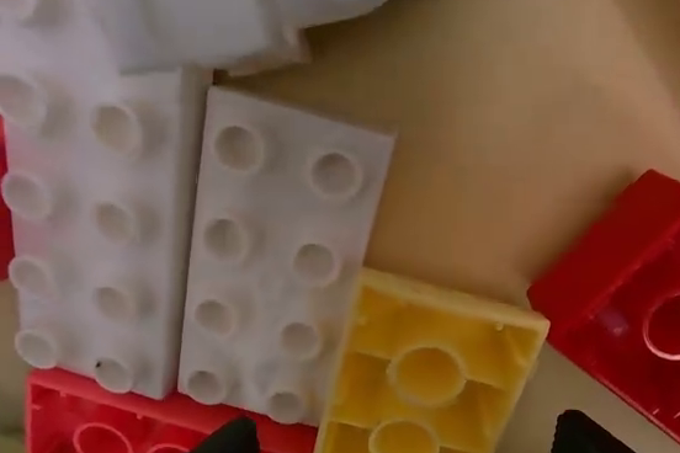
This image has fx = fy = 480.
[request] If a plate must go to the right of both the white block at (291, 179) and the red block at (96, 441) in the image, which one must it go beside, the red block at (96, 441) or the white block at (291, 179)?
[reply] the white block
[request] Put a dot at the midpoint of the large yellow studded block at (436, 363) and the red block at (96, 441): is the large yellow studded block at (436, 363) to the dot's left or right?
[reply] right
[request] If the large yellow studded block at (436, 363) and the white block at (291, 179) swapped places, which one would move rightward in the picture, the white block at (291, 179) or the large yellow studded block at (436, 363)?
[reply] the white block
